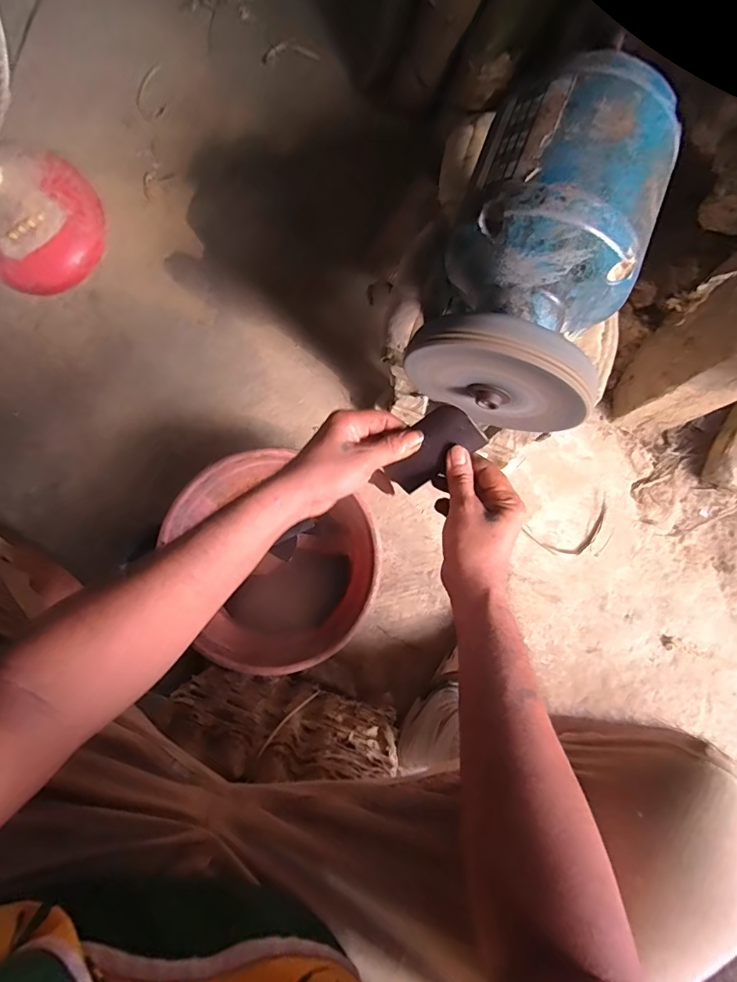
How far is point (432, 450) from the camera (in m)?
0.428
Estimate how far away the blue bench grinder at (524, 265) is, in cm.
35.9
